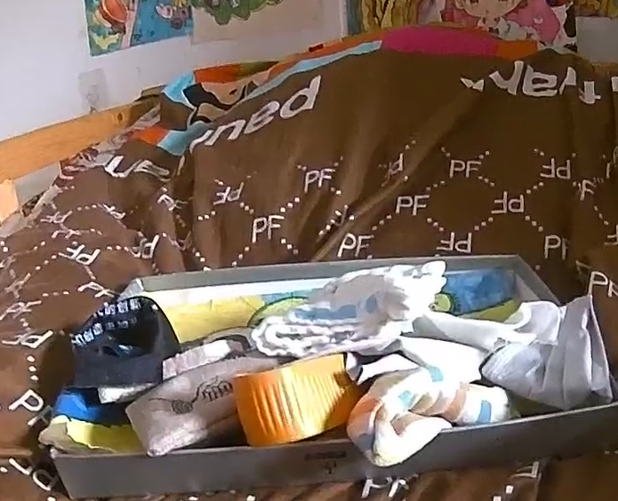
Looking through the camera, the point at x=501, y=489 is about 34 cm away.
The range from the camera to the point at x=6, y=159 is 84 cm.
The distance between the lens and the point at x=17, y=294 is 57 cm.
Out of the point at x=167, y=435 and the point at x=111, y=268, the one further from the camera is the point at x=111, y=268.
